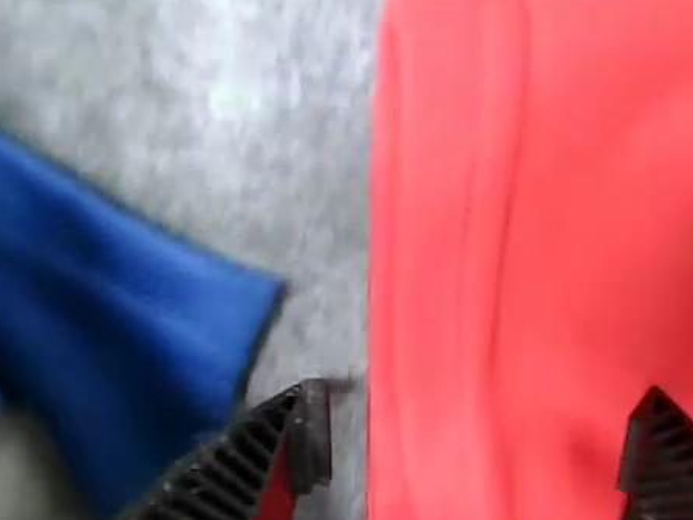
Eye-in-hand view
(1) Is point (518, 62) at less than 60 millimeters from the camera? True or false?
Solution: False
(2) Tell me if point (194, 285) is nearer to the camera than 240 millimeters. True or false?
Solution: True
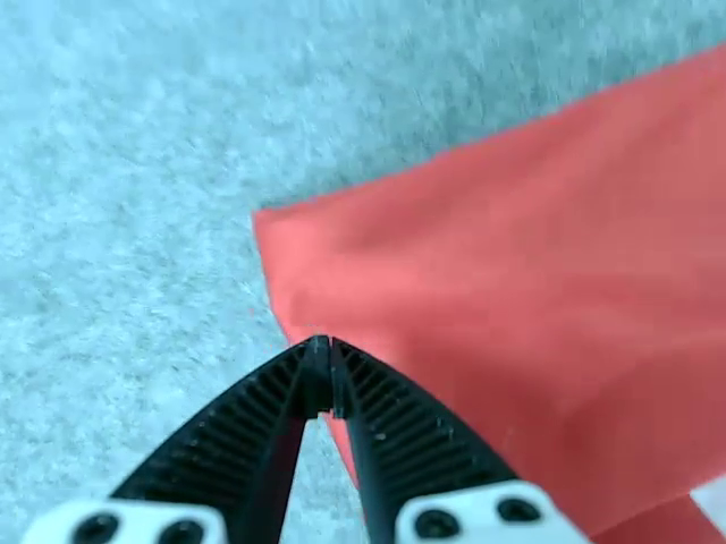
(3) Is point (50, 99) at less than 100 millimeters from the camera? True or false?
Solution: False
(4) Tell me if point (658, 254) is nearer to the camera than 300 millimeters. True or false?
Solution: True
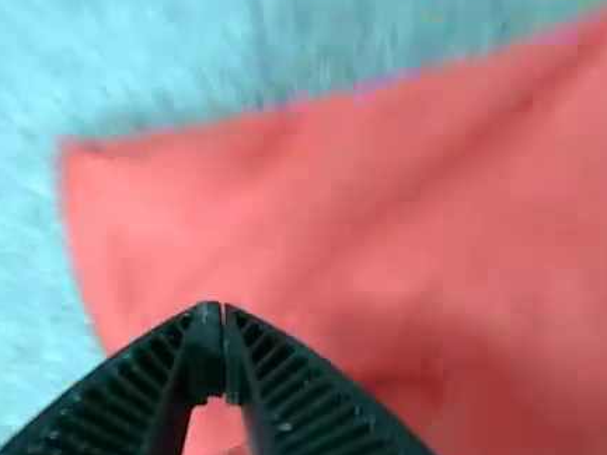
(5) Is point (374, 410) at less than 200 millimeters from the camera? True or false?
Solution: True
(6) Tell me if point (114, 77) is nearer to the camera than 300 millimeters. True or false?
Solution: True
